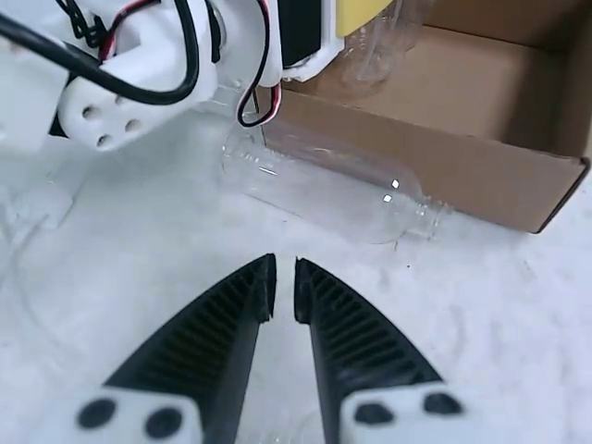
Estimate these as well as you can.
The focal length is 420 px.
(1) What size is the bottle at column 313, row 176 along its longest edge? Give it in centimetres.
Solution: It's 13.0 cm long.
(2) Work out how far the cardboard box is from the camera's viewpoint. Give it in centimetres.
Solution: Roughly 25.6 cm from the viewpoint.
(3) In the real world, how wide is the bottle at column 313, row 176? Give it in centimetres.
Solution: Around 4.5 cm, I'd say.
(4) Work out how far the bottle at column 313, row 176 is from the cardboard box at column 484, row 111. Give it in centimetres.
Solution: Around 11.5 cm.
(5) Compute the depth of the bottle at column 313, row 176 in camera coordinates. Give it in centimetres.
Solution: Around 23.4 cm.
